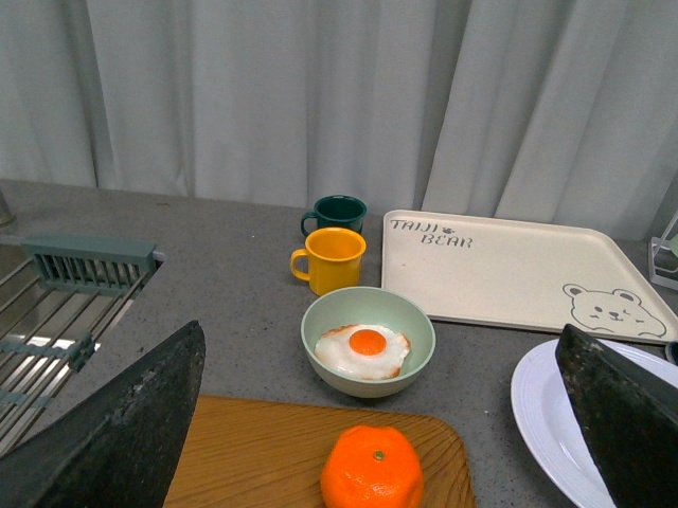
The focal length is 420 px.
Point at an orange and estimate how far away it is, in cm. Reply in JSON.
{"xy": [372, 468], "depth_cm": 29.3}
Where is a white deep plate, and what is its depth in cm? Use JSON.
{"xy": [541, 411], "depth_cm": 38.9}
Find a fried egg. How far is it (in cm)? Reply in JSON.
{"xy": [366, 350], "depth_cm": 44.2}
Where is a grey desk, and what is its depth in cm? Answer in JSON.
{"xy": [222, 285], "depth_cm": 56.7}
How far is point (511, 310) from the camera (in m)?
0.55
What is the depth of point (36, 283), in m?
0.64
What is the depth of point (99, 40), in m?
0.63
